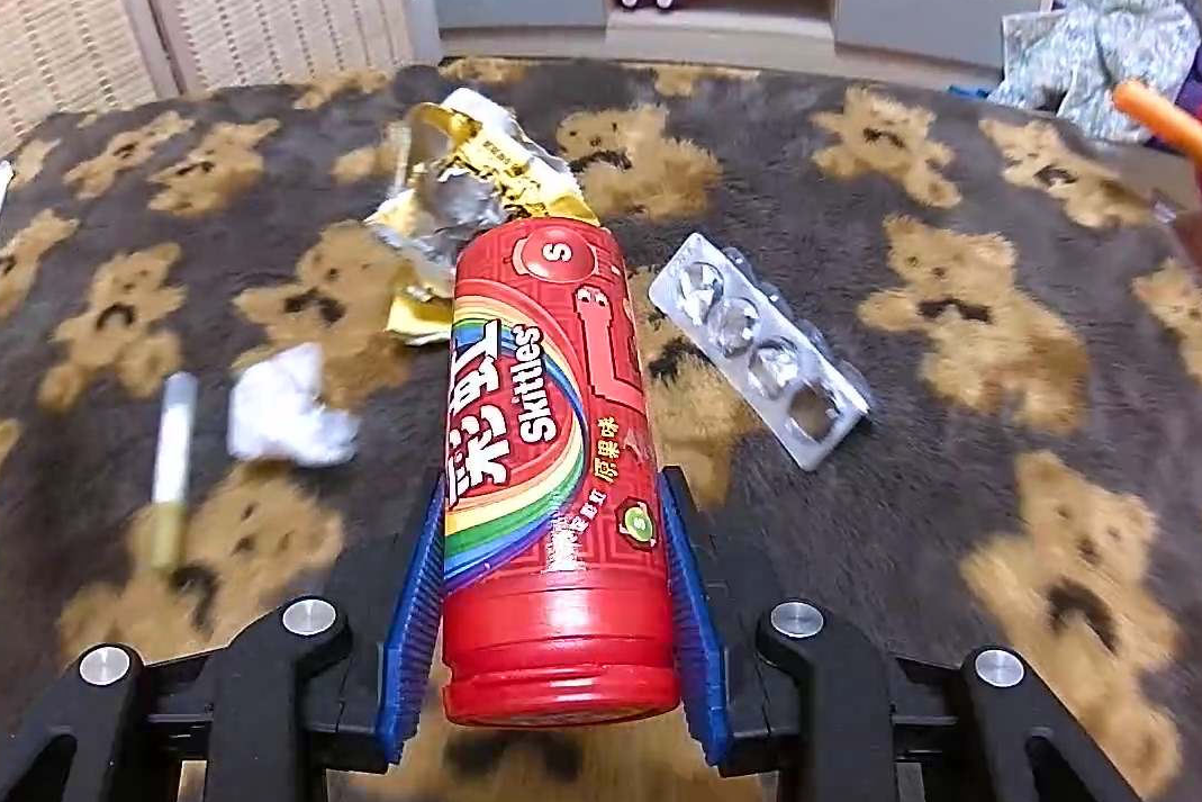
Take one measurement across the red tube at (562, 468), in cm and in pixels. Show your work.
Actual span ≈ 3.3 cm
Endpoints: (445, 474), (658, 464)
Span in pixels = √((658 − 445)² + (474 − 464)²) = 213 px
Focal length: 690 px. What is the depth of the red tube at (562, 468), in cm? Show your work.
Depth = focal length × actual span / span in pixels = 690 × 3.3 / 213 = 10.7 cm
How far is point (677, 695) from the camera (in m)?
0.086
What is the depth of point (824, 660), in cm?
6.7
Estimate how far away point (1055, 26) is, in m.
1.061
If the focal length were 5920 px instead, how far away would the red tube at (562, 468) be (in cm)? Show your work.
Depth = focal length × actual span / span in pixels = 5920 × 3.3 / 213 = 91.7 cm
